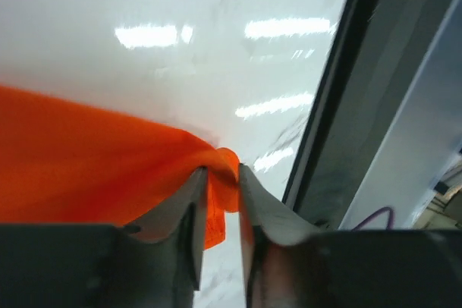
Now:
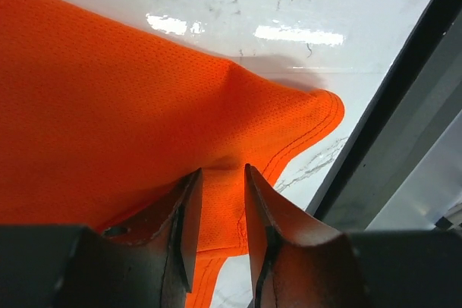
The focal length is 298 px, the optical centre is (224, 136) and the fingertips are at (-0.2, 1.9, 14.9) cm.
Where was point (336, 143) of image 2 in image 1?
[298, 120]
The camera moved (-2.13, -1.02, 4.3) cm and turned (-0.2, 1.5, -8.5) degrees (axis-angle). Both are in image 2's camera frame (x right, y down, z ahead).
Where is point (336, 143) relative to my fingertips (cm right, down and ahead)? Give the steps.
Match in image 1: (298, 120)
Lens distortion: small
With the camera's turn undone = (298, 120) rotated by (0.2, -1.5, 8.5) degrees = (291, 130)
Disparity in x = 291 - 336 = -45 px
Pixels from centre = 291 - 224 = 67 px
Depth = (focal length × move right - pixels from centre × move ahead) / disparity = (298 × (-2.13) - 67 × 4.3) / (-45) = (-634.74 - 288.1) / (-45) = -922.84 / (-45) = 20.5 cm
Right of the camera = (x - centre x) × depth / focal length = (336 - 224) × 20.5 / 298 = 7.7 cm
Down from the camera = (y - centre y) × depth / focal length = (143 - 136) × 20.5 / 298 = 0.5 cm
Offset = (right, down, depth) - fingertips = (7.7, 0.5, 20.5) - (-0.2, 1.9, 14.9) = (7.9, -1.4, 5.6) cm
Is that point where the fingertips would close? no
